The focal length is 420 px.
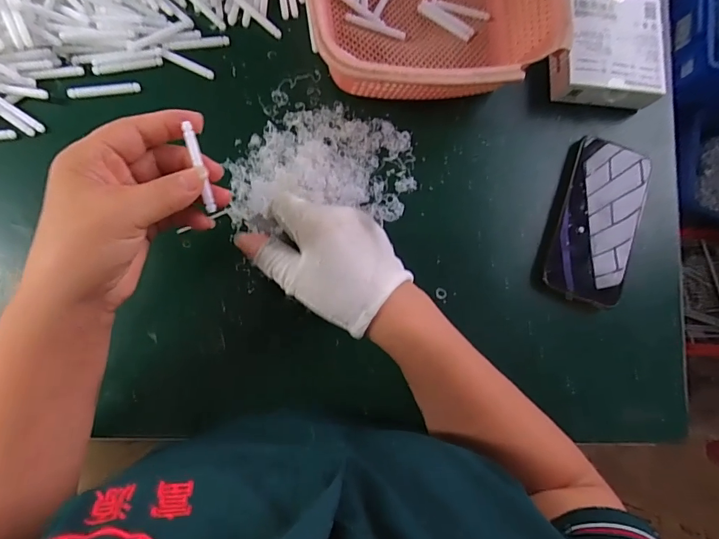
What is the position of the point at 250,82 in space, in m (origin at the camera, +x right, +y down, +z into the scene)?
(-0.101, -0.169, 0.389)

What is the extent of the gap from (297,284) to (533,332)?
240 mm

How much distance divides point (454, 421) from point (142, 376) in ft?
0.83

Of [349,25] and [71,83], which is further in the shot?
[349,25]

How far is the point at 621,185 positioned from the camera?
1.410 feet

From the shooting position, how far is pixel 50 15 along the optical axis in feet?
1.15

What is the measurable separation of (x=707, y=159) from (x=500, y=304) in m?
1.04

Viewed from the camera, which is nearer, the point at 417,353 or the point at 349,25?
the point at 417,353

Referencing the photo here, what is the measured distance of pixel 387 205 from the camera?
38.8cm

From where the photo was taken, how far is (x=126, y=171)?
266 millimetres

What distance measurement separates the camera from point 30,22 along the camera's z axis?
0.34m

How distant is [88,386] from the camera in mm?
251

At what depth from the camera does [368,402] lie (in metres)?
0.36

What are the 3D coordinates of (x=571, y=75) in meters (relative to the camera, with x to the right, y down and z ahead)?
(0.193, -0.176, 0.410)

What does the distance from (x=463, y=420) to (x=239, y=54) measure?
1.216ft

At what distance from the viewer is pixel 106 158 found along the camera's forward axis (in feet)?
0.80

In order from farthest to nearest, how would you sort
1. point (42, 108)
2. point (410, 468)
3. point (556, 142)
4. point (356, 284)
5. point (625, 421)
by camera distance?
1. point (556, 142)
2. point (625, 421)
3. point (42, 108)
4. point (356, 284)
5. point (410, 468)

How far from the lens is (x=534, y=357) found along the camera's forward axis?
1.301 ft

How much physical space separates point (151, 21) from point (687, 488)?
3.293ft

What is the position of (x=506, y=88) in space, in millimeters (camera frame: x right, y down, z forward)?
(143, -177, 437)

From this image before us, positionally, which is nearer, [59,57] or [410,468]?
[410,468]

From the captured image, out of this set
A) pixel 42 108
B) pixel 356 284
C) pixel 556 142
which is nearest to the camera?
pixel 356 284

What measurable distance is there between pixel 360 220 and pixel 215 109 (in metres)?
0.19
